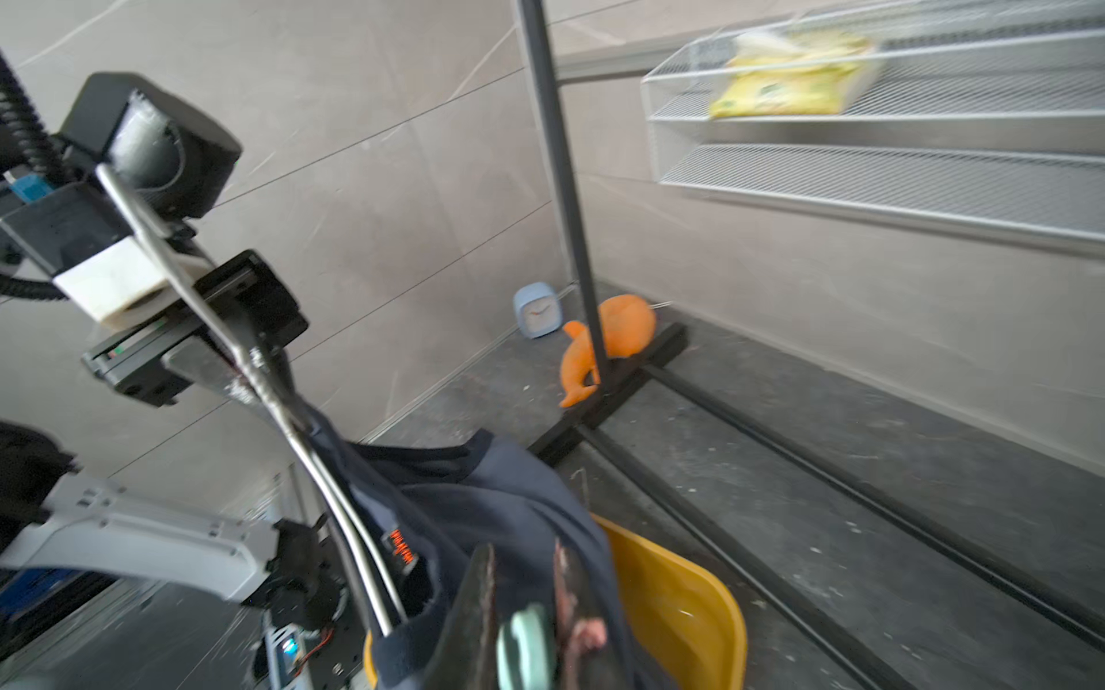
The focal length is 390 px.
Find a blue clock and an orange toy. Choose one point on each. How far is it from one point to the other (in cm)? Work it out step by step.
Blue clock: pixel (538, 314), depth: about 80.4 cm
Orange toy: pixel (627, 317), depth: about 67.7 cm
Offset in the image plane: about 15.4 cm
Depth offset = 80.4 - 67.7 = 12.7 cm
Distance = sqrt(offset in the image plane^2 + depth offset^2) = sqrt(15.4^2 + 12.7^2) = 20.0 cm
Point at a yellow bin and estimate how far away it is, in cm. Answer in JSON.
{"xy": [685, 616], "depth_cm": 41.6}
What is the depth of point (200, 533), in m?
0.388
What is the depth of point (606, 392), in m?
0.627
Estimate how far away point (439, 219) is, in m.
0.757
